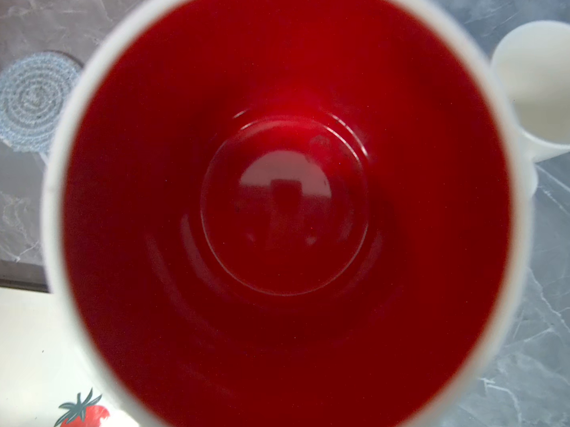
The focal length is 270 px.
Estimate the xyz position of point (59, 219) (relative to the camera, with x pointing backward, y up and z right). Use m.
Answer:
(-0.046, -0.001, -0.039)

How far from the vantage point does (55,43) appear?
28.9 cm

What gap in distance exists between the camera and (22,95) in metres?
0.27

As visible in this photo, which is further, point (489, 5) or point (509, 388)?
point (489, 5)

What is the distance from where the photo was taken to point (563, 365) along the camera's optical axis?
251 mm

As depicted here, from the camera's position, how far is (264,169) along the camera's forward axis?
119 millimetres

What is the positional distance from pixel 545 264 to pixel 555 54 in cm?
17.8

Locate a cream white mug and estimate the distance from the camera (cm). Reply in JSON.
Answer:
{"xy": [560, 87], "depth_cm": 19.2}

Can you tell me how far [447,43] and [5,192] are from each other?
1.247ft

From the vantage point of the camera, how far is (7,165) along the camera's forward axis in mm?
271

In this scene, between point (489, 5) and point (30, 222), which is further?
point (489, 5)

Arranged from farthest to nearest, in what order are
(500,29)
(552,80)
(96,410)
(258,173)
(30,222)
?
(500,29), (30,222), (96,410), (552,80), (258,173)

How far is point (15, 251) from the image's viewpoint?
26.0 centimetres

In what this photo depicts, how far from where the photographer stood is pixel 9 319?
0.25 metres

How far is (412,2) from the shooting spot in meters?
0.04

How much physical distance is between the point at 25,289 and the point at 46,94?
0.18 m

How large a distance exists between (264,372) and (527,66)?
0.26 meters

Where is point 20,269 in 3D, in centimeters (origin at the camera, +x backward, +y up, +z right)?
(-25.7, -5.0, -25.4)
